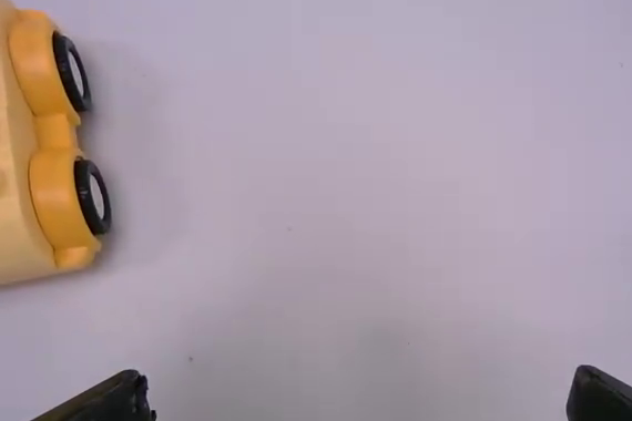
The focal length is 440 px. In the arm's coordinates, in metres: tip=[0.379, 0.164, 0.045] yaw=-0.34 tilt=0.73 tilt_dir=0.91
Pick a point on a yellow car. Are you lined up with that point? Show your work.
Yellow car: at (55, 206)
Spot straight below the gripper: (304, 369)
Offset right in the picture ~ -0.082 m
Offset up in the picture ~ 0.051 m
Picture right, in the arm's axes = (cos(yaw), sin(yaw)) = (cos(-0.34), sin(-0.34)) = (0.943, -0.333)
Picture up, in the arm's axes = (-sin(yaw), cos(yaw)) = (0.333, 0.943)
Move = offset right * picture right + offset up * picture up = -0.082 * (0.943, -0.333) + 0.051 * (0.333, 0.943) = (-0.060, 0.075) m
Goal = tip + move = (0.379, 0.164) + (-0.060, 0.075) = (0.319, 0.239) m
Length of the move = sqrt((-0.060)**2 + 0.075**2) = 0.096 m
Lined up (within 0.02 m)? 0.096 >= 0.02, so no
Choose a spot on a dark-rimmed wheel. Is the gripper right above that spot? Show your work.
Dark-rimmed wheel: at (70, 65)
Spot straight below the gripper: (304, 369)
Offset right in the picture ~ -0.086 m
Offset up in the picture ~ 0.102 m
Picture right, in the arm's axes = (cos(yaw), sin(yaw)) = (cos(-0.34), sin(-0.34)) = (0.943, -0.333)
Picture up, in the arm's axes = (-sin(yaw), cos(yaw)) = (0.333, 0.943)
Move = offset right * picture right + offset up * picture up = -0.086 * (0.943, -0.333) + 0.102 * (0.333, 0.943) = (-0.047, 0.125) m
Goal = tip + move = (0.379, 0.164) + (-0.047, 0.125) = (0.332, 0.289) m
Length of the move = sqrt((-0.047)**2 + 0.125**2) = 0.134 m
Lined up (within 0.02 m)? 0.134 >= 0.02, so no
